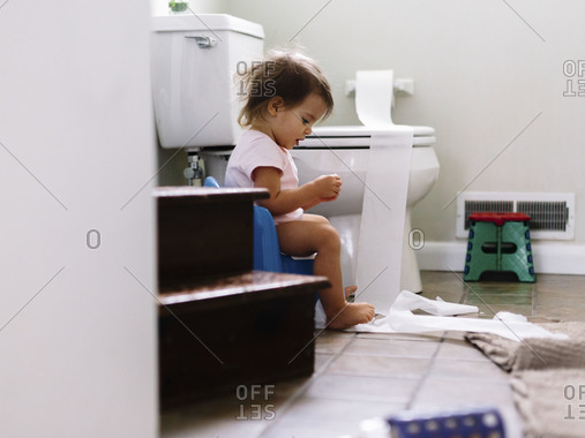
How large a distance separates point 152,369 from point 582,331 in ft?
3.17

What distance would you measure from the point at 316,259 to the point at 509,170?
120 centimetres

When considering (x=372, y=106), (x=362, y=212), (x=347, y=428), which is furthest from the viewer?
(x=372, y=106)

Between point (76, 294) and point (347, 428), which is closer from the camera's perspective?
point (76, 294)

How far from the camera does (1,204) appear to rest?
2.88 ft

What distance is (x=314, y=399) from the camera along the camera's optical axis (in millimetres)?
1272

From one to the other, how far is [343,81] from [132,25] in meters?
1.91

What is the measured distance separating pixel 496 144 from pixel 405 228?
25.4 inches

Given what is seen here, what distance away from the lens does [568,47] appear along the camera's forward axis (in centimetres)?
267

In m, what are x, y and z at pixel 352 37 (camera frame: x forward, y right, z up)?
(2.82, 0.20, 0.62)

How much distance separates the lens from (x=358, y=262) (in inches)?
82.8

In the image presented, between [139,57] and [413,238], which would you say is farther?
[413,238]

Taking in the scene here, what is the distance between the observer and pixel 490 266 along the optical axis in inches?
101

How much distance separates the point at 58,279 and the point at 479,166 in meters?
2.05

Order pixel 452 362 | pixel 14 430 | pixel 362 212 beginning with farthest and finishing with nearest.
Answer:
pixel 362 212, pixel 452 362, pixel 14 430

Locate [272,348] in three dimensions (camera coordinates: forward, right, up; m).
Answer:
(1.39, -0.03, -0.22)

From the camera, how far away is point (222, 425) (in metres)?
1.15

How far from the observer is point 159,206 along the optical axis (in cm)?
129

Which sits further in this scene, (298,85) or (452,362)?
(298,85)

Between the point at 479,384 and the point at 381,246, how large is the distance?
783 mm

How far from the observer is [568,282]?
2491 mm

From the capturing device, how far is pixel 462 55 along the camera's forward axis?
2741 millimetres

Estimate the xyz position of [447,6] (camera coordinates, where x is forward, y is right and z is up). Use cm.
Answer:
(274, 51, 70)
